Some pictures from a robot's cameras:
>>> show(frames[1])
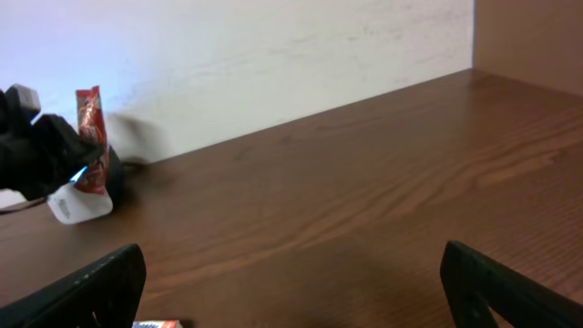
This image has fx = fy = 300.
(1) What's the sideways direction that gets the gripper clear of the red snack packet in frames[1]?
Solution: right
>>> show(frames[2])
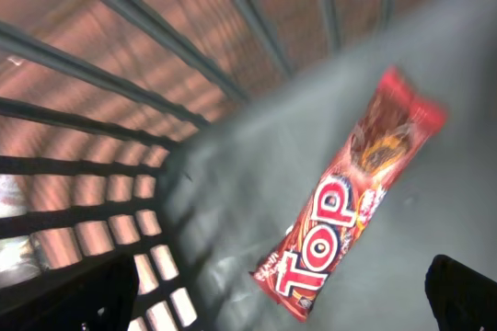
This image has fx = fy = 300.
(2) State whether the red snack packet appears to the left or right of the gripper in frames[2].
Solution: right
